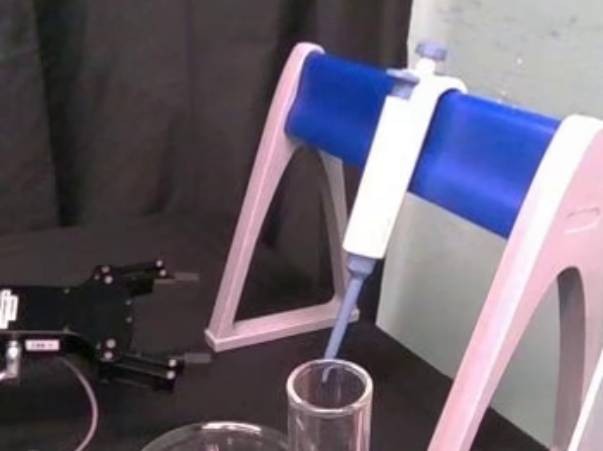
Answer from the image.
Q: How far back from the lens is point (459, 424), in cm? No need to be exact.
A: Approx. 39 cm
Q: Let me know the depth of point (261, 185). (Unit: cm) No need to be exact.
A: Approx. 59 cm
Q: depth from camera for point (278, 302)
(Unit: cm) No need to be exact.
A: Approx. 73 cm
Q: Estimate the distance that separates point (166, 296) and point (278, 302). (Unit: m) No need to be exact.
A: Approx. 0.12 m
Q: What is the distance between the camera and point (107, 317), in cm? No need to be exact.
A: Approx. 45 cm
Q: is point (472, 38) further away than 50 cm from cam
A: Yes
